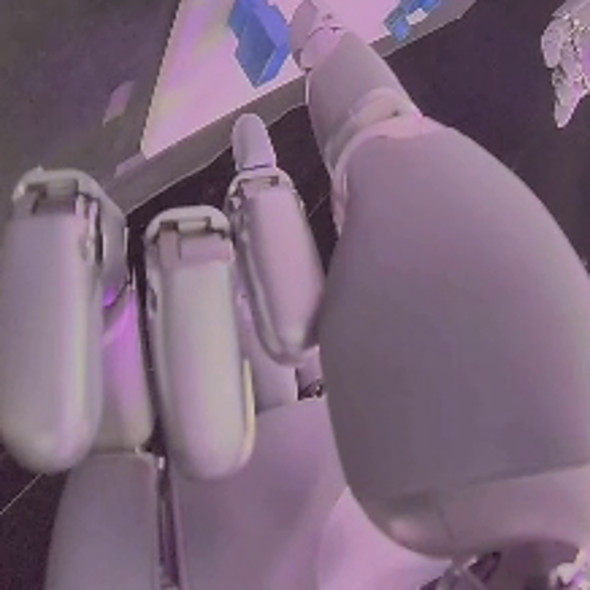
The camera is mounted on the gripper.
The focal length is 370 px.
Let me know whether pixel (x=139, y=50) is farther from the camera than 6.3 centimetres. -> yes
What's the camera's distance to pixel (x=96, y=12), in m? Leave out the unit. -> 0.081
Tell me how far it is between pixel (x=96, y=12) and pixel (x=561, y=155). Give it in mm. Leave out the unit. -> 1275
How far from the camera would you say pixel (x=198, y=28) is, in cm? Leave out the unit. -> 11.6
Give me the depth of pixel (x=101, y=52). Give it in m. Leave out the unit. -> 0.096
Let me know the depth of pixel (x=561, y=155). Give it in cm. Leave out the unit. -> 92.9
